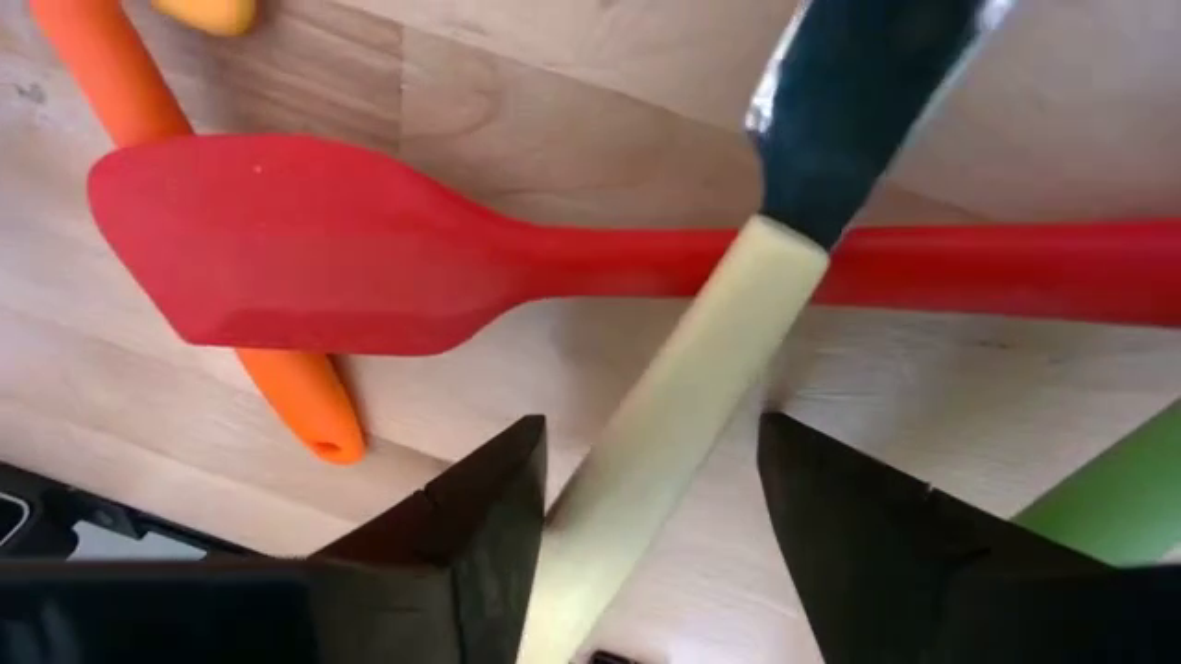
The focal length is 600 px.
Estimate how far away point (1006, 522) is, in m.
0.07
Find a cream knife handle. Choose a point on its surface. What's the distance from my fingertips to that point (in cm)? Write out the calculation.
Where the fingertips would meet: at (652, 440), depth ~ 10.9 cm
Cream knife handle: at (624, 489), depth ~ 8.6 cm
Ahead = object depth - fingertip depth = 8.6 - 10.9 = -2.3 cm
Right of the fingertips ~ -0.6 cm
Down from the fingertips ~ 0.3 cm
Distance = sqrt(ahead**2 + right**2 + down**2) = sqrt((-2.3)**2 + (-0.6)**2 + 0.3**2) = 2.4 cm
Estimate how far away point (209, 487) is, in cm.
18.3
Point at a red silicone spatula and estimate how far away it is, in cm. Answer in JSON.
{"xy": [292, 246], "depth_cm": 8.9}
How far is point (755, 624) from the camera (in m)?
0.16
